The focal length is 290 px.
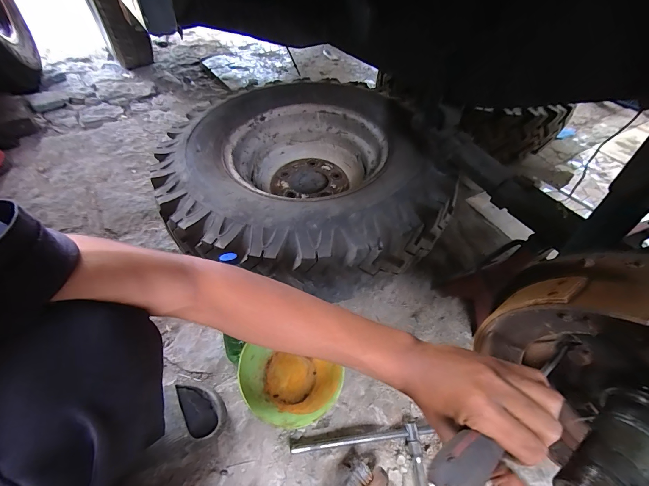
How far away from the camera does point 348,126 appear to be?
86.3 centimetres

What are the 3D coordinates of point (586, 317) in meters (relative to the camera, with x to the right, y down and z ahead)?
(0.199, 0.057, 0.220)

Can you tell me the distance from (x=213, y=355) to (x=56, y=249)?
1.529 feet

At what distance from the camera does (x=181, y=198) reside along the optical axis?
60.0cm

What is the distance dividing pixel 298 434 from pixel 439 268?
49.6 cm

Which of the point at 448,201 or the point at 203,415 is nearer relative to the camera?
the point at 203,415

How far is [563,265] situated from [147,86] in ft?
5.005

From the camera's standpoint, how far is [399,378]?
27.2 cm

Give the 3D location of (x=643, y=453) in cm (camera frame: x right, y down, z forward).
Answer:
(21.9, 14.5, 19.8)

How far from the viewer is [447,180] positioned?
640 mm

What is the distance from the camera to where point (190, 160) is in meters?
0.668

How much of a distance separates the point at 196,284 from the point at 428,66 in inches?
23.30

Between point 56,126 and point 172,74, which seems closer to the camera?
point 56,126

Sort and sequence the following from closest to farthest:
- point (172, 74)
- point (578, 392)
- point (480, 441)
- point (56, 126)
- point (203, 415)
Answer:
1. point (480, 441)
2. point (578, 392)
3. point (203, 415)
4. point (56, 126)
5. point (172, 74)

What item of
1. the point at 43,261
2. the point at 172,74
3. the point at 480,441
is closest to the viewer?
the point at 43,261

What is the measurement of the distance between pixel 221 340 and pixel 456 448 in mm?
525

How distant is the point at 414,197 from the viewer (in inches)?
23.53

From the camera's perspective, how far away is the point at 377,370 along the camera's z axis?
280 mm

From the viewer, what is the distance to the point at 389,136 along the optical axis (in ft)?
2.558

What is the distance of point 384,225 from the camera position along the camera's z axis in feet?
1.843

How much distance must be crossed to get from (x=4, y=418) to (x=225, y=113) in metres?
0.815

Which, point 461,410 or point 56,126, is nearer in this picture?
point 461,410

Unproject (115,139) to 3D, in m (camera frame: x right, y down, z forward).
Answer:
(-0.722, -0.355, 0.995)
